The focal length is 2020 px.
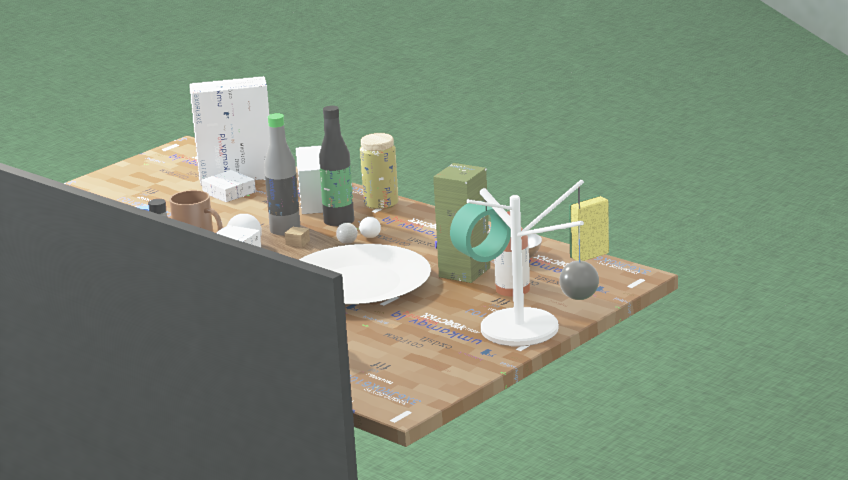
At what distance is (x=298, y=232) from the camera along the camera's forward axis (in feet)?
12.529

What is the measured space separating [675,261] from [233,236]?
2.329 meters

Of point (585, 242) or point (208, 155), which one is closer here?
point (585, 242)

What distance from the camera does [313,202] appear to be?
3.962 m

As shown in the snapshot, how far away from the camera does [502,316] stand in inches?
136.03

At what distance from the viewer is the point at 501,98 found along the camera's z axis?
23.445ft

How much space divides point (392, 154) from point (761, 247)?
2.152m

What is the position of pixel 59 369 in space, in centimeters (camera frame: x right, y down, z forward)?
(-62.5, 22.2, 346.9)

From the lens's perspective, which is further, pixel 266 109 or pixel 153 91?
pixel 153 91

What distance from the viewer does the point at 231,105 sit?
408.7 centimetres

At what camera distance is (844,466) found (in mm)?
4638

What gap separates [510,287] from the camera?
11.666 ft

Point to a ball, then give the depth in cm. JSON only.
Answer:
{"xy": [370, 227], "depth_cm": 381.6}

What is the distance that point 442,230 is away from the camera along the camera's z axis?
3612 millimetres

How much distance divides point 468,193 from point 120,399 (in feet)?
2.315

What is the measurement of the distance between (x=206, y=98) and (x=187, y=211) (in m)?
0.379

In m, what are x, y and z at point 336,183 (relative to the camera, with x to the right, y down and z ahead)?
(-0.167, -0.108, 3.868)
